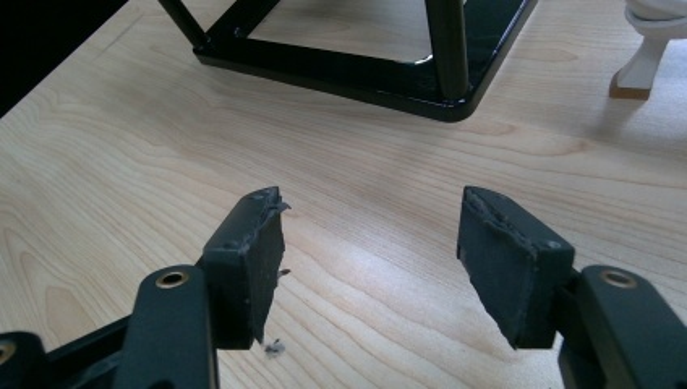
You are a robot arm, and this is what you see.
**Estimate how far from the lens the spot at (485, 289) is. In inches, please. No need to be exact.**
3 in

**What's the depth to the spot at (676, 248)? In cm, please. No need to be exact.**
14 cm

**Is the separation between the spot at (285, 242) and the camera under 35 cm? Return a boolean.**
true

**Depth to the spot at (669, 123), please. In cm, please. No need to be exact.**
16 cm

